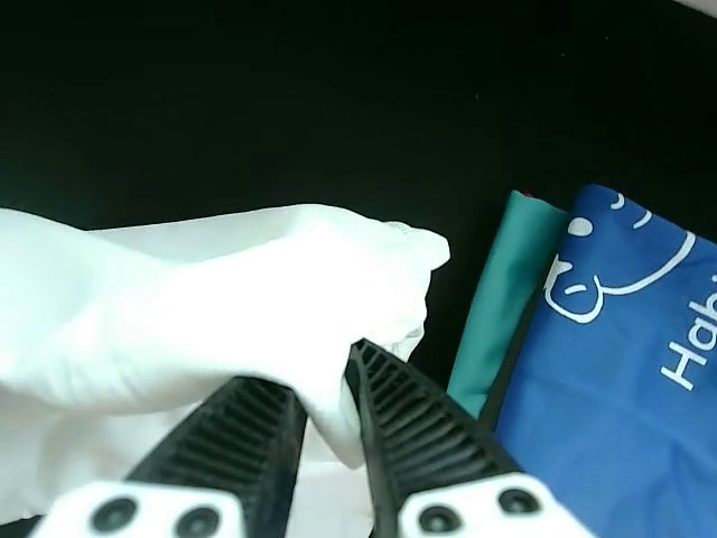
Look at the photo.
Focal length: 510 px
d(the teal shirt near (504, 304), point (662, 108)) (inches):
6.9
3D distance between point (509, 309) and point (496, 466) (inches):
7.6
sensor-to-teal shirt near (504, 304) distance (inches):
10.7
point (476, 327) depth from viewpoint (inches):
10.7
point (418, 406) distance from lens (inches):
4.0
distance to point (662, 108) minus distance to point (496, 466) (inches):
9.4
